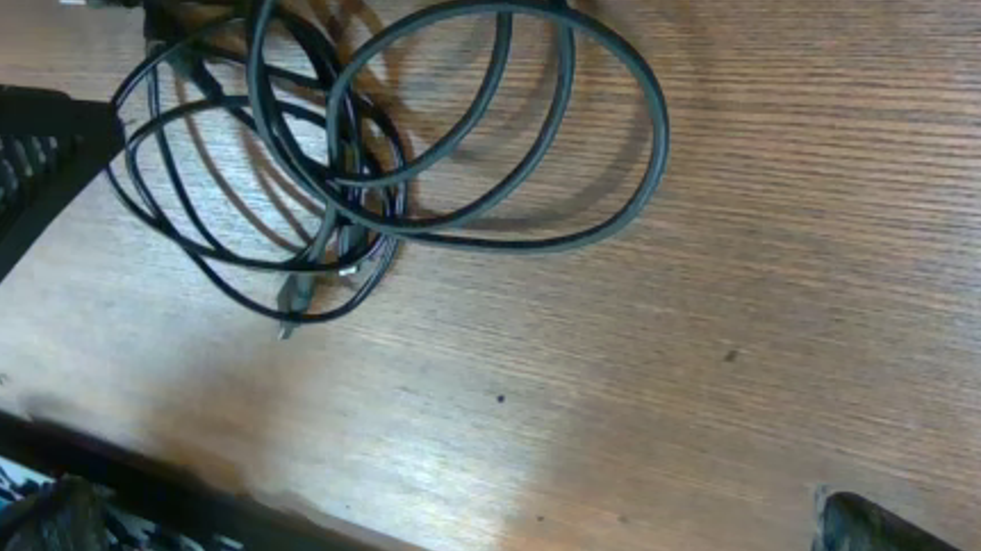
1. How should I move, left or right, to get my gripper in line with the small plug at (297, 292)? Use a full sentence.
From the hand's current position, the small plug at (297, 292) is to the left.
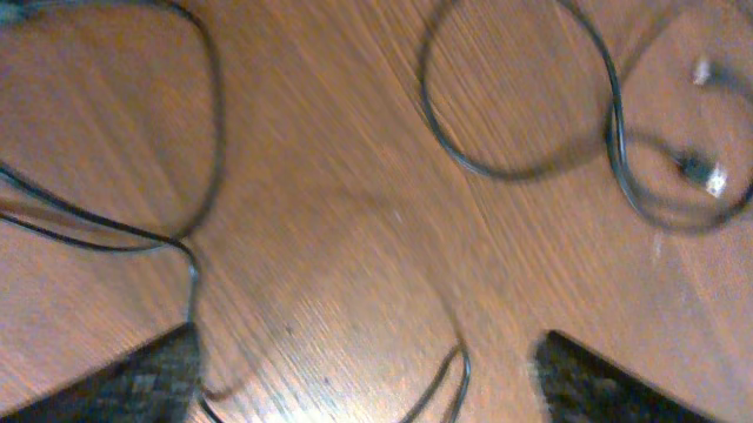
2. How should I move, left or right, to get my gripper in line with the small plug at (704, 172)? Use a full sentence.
From the hand's current position, the small plug at (704, 172) is to the right.
